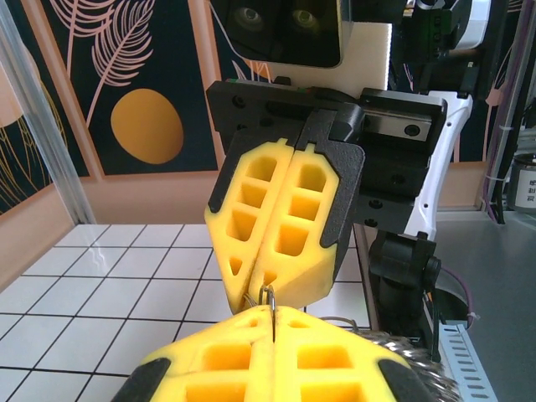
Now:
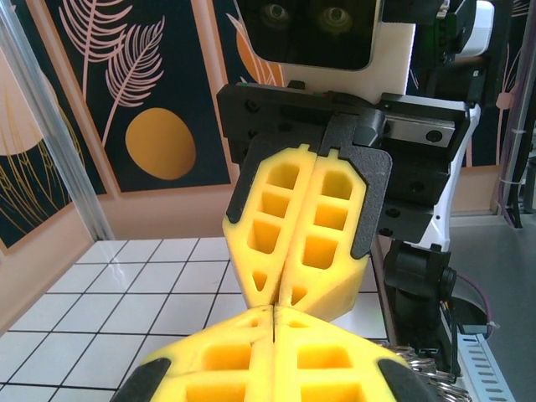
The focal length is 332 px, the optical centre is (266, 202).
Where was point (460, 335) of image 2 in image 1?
[441, 325]
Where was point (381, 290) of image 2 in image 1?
[365, 280]
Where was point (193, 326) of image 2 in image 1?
[175, 311]
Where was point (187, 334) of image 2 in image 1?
[169, 321]
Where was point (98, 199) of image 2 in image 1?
[80, 182]
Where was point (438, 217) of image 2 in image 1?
[426, 205]
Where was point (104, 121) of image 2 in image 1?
[89, 100]
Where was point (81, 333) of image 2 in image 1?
[57, 316]
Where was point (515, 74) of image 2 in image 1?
[505, 71]
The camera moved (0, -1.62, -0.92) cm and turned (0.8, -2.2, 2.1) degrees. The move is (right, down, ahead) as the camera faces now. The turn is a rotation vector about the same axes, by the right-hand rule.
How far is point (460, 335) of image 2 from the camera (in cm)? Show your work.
In image 1: (441, 325)
Lens distortion: small
Corrected for the turn = (441, 325) rotated by (-0.8, 2.2, -2.1) degrees = (463, 326)
Disparity in y = 326 − 335 = -9 px, too small to triangulate
Estimated depth ≈ 48.5 cm
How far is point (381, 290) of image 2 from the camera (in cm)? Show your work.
In image 1: (365, 280)
Lens distortion: small
Corrected for the turn = (365, 280) rotated by (-0.8, 2.2, -2.1) degrees = (382, 282)
Disparity in y = 282 − 290 = -8 px, too small to triangulate
Estimated depth ≈ 57.9 cm
